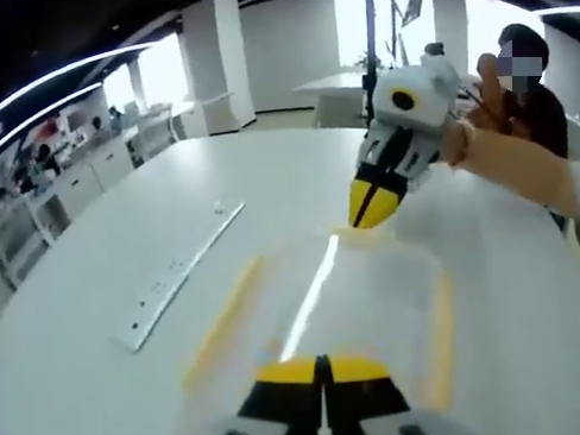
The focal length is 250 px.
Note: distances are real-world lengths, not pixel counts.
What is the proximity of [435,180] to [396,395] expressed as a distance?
448 mm

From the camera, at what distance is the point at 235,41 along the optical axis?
12.466 feet

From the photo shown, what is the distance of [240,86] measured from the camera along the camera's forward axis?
4211 mm

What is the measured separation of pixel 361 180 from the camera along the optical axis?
0.790 feet

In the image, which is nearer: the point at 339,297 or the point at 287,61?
the point at 339,297

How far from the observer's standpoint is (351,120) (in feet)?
7.23

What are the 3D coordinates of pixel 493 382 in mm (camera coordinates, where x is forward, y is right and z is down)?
(125, 173, 140)

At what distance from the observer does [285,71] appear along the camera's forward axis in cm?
441.1

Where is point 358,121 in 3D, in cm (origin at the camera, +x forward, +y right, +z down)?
(220.0, 62.4, -92.1)

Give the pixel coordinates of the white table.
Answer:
(89,370)

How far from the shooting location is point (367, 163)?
24.6cm

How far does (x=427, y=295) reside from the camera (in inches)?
8.74

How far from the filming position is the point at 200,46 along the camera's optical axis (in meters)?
3.60

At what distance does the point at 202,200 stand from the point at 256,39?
515.5cm

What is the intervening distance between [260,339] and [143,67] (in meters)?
6.36

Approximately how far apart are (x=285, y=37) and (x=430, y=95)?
16.823ft

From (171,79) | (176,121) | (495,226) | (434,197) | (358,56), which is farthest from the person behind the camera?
(171,79)

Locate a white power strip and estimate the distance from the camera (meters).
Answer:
(171, 281), 0.304 meters

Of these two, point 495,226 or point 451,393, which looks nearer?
point 451,393

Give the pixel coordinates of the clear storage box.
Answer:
[332, 304]
